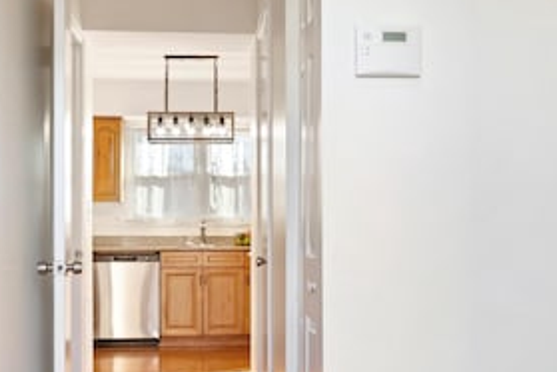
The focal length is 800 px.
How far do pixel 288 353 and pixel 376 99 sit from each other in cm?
111

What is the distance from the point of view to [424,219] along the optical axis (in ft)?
7.00

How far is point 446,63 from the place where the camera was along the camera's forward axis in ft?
7.13

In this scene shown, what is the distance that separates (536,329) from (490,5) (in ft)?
2.88

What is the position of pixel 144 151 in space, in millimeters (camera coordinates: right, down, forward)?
(-1381, -352, 8239)

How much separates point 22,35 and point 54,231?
0.79 meters

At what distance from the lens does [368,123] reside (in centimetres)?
213

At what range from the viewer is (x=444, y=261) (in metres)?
2.13

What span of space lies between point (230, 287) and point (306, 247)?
191 inches

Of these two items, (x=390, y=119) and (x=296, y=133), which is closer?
(x=390, y=119)

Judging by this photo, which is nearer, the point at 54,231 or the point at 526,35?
the point at 526,35

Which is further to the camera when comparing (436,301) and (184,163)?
(184,163)

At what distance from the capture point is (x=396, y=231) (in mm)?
2123

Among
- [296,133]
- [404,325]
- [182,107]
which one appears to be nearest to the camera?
[404,325]

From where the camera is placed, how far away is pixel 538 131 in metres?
2.19

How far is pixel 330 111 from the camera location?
212cm

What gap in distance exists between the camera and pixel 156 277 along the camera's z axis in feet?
24.3

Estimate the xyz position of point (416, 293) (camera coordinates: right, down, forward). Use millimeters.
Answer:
(366, 286, 2116)

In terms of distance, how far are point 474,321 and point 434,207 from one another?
0.32 m

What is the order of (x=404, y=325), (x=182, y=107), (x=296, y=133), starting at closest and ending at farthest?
(x=404, y=325)
(x=296, y=133)
(x=182, y=107)

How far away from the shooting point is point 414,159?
7.04 feet

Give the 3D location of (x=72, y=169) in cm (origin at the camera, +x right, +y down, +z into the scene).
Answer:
(-105, -8, 406)

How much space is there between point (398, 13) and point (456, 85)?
24 cm
